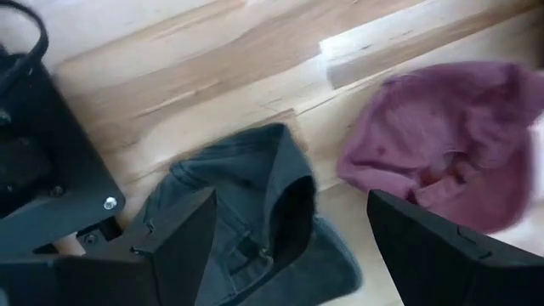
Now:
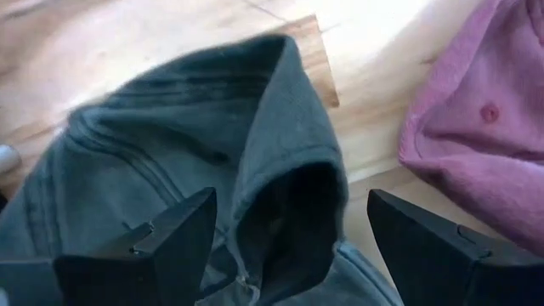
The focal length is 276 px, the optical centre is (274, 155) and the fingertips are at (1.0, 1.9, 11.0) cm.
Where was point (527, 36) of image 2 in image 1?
[391, 114]
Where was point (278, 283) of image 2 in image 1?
[283, 253]
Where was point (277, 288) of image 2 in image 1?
[283, 257]
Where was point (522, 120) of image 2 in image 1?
[395, 153]
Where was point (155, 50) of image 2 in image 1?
[211, 129]
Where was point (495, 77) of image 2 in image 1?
[379, 134]
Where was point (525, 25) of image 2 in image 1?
[389, 110]
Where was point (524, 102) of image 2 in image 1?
[395, 145]
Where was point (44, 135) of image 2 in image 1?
[149, 175]
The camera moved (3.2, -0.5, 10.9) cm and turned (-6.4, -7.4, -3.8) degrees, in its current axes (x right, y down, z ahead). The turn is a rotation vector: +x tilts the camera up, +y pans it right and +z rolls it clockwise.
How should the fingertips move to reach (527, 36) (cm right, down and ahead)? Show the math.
Same point in image 1: (391, 114)
Lens distortion: small
Corrected for the turn = (391, 114) rotated by (6.4, 7.4, 3.8) degrees = (443, 88)
Parallax in x = 443 − 527 = -84 px
Pixels from centre = 443 − 274 = 169 px
Depth = (focal length × move right − pixels from centre × move ahead) / parallax = (276 × 3.2 − 169 × 10.9) / (-84) = (883.2 − 1842.1) / (-84) = -958.9 / (-84) = 11.4 cm
Right of the camera ≈ 10.6 cm
Down from the camera ≈ -5.0 cm
From the fingertips = (right, down, depth) − fingertips = (10.6, -5.0, 11.4) − (1.0, 1.9, 11.0) = (9.6, -6.9, 0.4) cm
Between the fingers? no
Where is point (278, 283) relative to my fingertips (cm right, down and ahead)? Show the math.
Same point in image 1: (283, 253)
Lens distortion: small
Corrected for the turn = (283, 253) rotated by (6.4, 7.4, 3.8) degrees = (313, 222)
Parallax in y = 222 − 283 = -61 px
Pixels from centre = 222 − 155 = 67 px
Depth = (focal length × move down − pixels from centre × move ahead) / parallax = (276 × (-0.5) − 67 × 10.9) / (-61) = (-138 − 730.3) / (-61) = -868.3 / (-61) = 14.2 cm
Right of the camera = (x − centre x) × depth / focal length = (278 − 274) × 14.2 / 276 = 0.2 cm
Down from the camera = (y − centre y) × depth / focal length = (283 − 155) × 14.2 / 276 = 6.6 cm
From the fingertips = (right, down, depth) − fingertips = (0.2, 6.6, 14.2) − (1.0, 1.9, 11.0) = (-0.8, 4.7, 3.2) cm
Between the fingers? no
